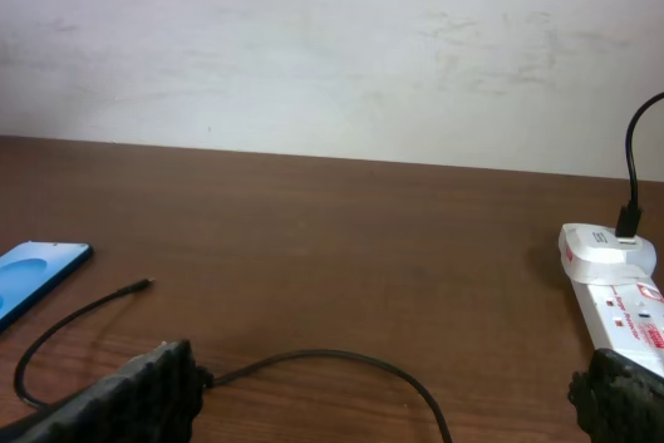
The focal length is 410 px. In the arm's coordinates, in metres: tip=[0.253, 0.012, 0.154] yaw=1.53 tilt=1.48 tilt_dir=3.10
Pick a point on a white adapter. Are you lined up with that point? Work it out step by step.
White adapter: pixel (608, 262)
Where the gripper would land if lowered vertically: below the picture
Gap right in the picture ≈ 0.177 m
Gap up in the picture ≈ 0.208 m
Picture right, in the arm's axes = (cos(yaw), sin(yaw)) = (cos(1.53), sin(1.53)) = (0.041, 0.999)
Picture up, in the arm's axes = (-sin(yaw), cos(yaw)) = (-0.999, 0.041)
Move = gap right · picture right + gap up · picture up = 0.177 · (0.041, 0.999) + 0.208 · (-0.999, 0.041) = (-0.201, 0.185) m
Goal = tip + move = (0.253, 0.012) + (-0.201, 0.185) = (0.052, 0.197) m
Length of the move = √((-0.201)² + 0.185²) = 0.273 m
Lined up (within 0.02 m)? 0.273 ≥ 0.02, so no
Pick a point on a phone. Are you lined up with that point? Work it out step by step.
Phone: pixel (39, 262)
Where the gripper would land if lowered vertically: below the picture
Gap right in the picture ≈ -0.333 m
Gap up in the picture ≈ 0.237 m
Picture right, in the arm's axes = (cos(yaw), sin(yaw)) = (cos(1.53), sin(1.53)) = (0.041, 0.999)
Picture up, in the arm's axes = (-sin(yaw), cos(yaw)) = (-0.999, 0.041)
Move = gap right · picture right + gap up · picture up = -0.333 · (0.041, 0.999) + 0.237 · (-0.999, 0.041) = (-0.250, -0.323) m
Goal = tip + move = (0.253, 0.012) + (-0.250, -0.323) = (0.003, -0.311) m
Length of the move = √((-0.250)² + (-0.323)²) = 0.408 m
Lined up (within 0.02 m)? 0.408 ≥ 0.02, so no
